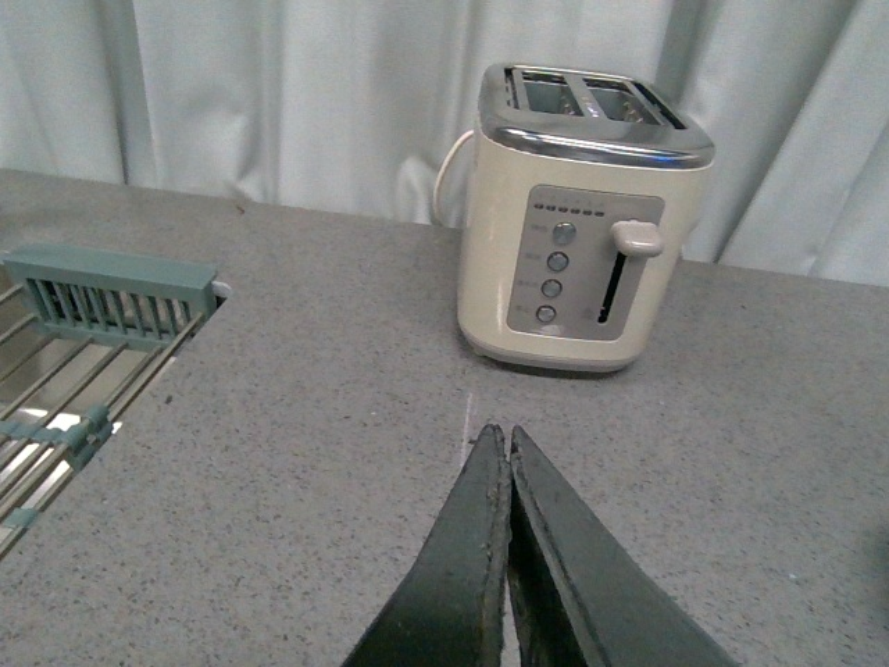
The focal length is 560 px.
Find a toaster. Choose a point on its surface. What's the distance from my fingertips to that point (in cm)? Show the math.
Where the fingertips would meet: at (500, 442), depth ≈ 10.2 cm
Toaster: at (588, 179), depth ≈ 33.5 cm
Ahead = object depth - fingertip depth = 33.5 - 10.2 = 23.3 cm
Right of the fingertips ≈ 7.7 cm
Down from the fingertips ≈ -11.6 cm
Total distance = sqrt(ahead^2 + right^2 + down^2) = sqrt(23.3^2 + 7.7^2 + (-11.6)^2) = 27.1 cm
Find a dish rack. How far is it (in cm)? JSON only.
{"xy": [100, 318], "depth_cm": 55.4}
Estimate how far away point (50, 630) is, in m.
0.26
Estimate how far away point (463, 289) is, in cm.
42.8
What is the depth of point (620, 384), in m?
0.44
